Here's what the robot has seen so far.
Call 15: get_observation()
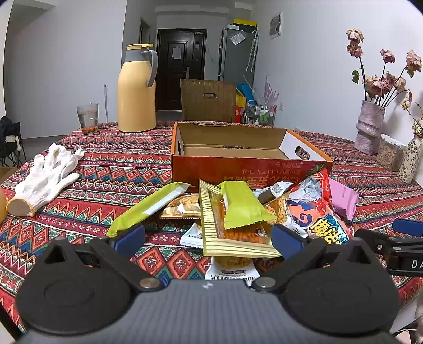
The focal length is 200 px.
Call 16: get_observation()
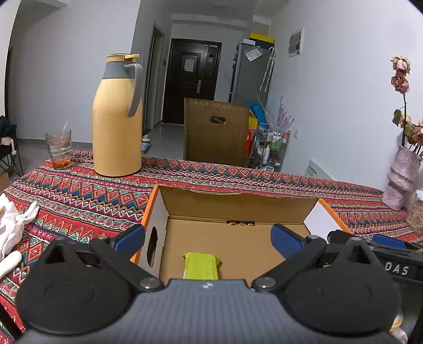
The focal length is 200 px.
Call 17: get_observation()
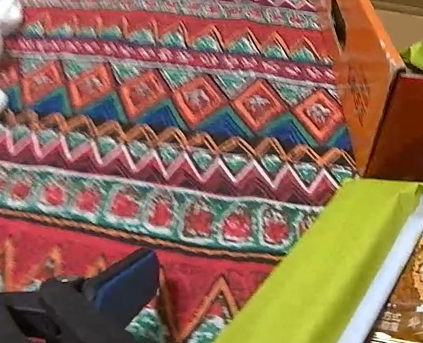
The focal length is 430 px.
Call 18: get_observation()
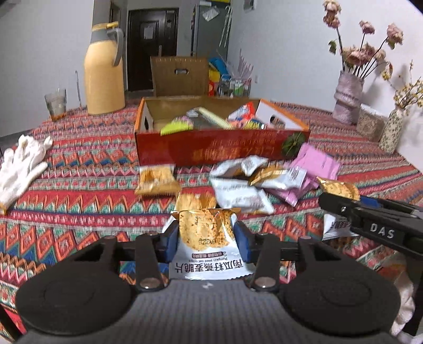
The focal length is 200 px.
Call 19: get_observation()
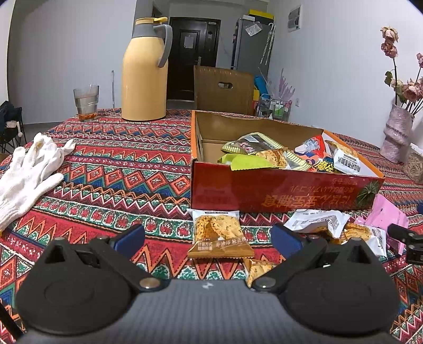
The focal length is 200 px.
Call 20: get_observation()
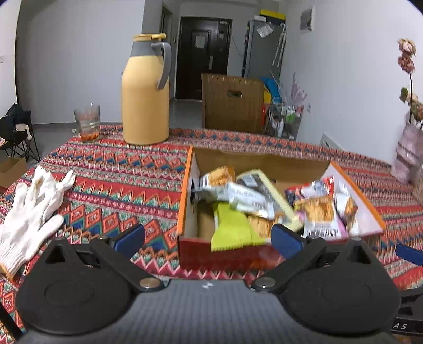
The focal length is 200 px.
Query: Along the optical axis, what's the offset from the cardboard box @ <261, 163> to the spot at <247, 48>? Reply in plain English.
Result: 80.2 in, approximately.
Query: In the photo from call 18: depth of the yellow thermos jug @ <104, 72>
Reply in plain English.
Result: About 19.3 in from the camera.
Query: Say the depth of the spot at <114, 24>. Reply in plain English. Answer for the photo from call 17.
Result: Somewhere near 12.5 in.
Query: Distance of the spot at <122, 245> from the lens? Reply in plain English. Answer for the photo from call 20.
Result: Somewhere near 4.0 in.
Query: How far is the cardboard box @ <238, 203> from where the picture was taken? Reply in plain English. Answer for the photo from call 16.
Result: That's 14.0 in.
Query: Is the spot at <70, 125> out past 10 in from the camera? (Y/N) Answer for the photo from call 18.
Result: Y
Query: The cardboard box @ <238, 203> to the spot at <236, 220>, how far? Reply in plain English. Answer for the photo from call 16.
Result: Best guess: 1.5 in.
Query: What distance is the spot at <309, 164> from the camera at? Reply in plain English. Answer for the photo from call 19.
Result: Close to 11.1 in.
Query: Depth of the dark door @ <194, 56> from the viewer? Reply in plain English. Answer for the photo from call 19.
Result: Close to 159.7 in.
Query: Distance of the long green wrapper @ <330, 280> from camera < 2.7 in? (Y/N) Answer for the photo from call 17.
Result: N
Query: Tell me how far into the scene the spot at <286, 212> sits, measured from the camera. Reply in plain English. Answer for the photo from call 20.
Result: The spot at <286, 212> sits about 11.2 in away.
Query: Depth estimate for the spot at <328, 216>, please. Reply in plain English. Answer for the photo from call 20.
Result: Estimated at 9.5 in.
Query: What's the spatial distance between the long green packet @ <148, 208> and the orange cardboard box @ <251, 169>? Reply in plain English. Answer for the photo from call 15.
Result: 7.2 in
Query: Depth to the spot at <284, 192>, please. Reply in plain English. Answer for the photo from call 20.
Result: About 15.6 in.
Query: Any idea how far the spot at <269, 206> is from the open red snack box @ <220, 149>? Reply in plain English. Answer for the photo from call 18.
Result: 5.0 in or so.
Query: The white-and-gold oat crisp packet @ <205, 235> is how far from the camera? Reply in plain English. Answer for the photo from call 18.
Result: I'd estimate 5.3 in.
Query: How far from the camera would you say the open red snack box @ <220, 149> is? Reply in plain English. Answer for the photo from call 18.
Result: Roughly 12.8 in.
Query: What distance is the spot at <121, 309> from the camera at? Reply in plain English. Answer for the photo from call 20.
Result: The depth is 1.7 in.
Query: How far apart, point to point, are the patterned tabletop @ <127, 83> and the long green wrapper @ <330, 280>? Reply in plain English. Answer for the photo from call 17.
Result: Best guess: 7.2 in.
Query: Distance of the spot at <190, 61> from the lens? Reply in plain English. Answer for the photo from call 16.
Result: I'd say 160.3 in.
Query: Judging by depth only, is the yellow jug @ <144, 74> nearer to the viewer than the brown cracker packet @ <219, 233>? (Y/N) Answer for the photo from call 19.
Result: N
